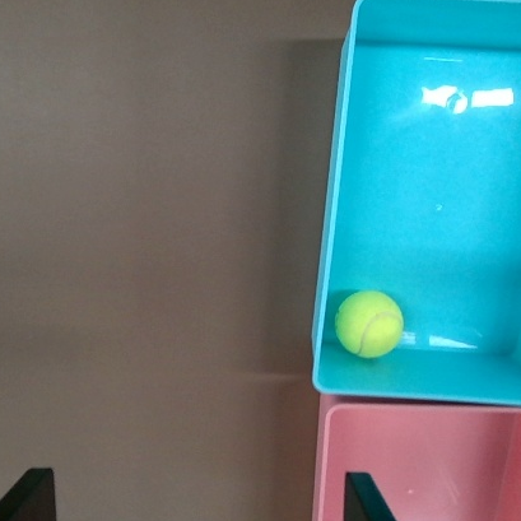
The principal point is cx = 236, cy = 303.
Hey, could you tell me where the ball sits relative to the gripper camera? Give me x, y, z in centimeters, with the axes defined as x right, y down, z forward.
[12.5, 1.3, 46.1]
